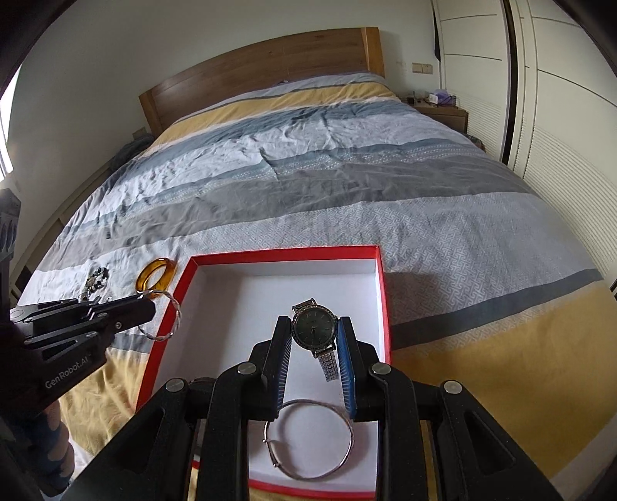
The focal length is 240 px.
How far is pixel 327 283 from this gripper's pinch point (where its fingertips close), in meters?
0.109

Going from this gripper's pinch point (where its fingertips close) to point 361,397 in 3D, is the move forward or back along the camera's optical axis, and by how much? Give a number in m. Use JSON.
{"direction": "back", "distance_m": 0.064}

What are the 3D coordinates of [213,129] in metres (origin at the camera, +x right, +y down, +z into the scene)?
(-0.517, -0.685, 1.003)

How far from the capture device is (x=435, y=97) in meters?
1.176

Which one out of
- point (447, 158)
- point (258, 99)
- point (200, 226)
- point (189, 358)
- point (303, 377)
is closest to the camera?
point (303, 377)

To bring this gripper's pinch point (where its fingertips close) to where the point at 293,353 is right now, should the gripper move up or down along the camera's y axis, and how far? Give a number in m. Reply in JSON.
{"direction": "down", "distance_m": 0.043}

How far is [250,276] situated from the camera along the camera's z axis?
0.851 feet

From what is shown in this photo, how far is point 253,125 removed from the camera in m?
0.849

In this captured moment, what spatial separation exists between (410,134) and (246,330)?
59.6 cm

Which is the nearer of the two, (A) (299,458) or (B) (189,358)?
(A) (299,458)

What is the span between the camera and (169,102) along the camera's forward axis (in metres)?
1.271

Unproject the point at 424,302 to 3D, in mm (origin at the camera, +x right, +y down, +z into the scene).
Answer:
(103, 37, 204)

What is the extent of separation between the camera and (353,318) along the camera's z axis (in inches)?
8.19

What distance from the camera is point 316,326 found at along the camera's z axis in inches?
4.53

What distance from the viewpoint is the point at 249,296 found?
0.246m

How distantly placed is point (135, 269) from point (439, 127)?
0.822 metres

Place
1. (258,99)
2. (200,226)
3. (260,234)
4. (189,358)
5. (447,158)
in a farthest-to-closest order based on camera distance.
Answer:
(258,99)
(447,158)
(200,226)
(260,234)
(189,358)

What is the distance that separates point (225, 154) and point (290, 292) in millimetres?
602

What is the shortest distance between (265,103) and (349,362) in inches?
54.16

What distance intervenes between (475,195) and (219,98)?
1.759 metres

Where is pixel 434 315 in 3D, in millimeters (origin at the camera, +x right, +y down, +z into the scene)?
(108, 48, 192)

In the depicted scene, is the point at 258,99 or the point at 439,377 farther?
the point at 258,99

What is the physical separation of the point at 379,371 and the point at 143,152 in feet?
5.882

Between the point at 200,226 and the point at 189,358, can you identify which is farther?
the point at 200,226

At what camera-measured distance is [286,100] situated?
1054mm

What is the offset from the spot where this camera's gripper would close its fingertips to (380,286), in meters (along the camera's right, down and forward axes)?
(0.055, -0.017, 0.066)

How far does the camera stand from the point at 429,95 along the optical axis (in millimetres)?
1242
